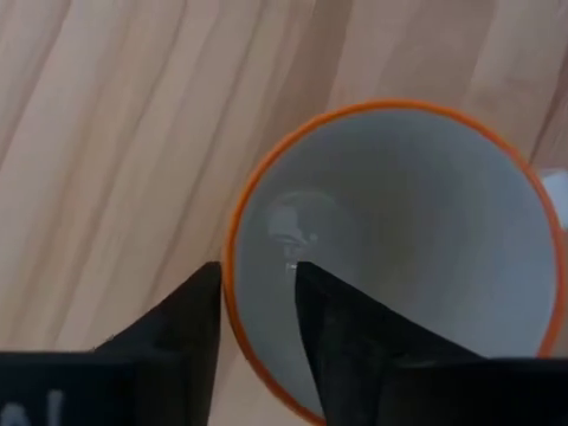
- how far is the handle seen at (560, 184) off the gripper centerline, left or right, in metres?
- 0.17 m to the right
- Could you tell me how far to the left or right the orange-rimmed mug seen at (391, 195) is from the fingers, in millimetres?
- 45 mm to the right
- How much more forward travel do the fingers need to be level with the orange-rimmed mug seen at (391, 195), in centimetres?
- around 3 cm
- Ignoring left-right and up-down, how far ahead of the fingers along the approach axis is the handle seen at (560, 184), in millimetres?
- around 105 mm
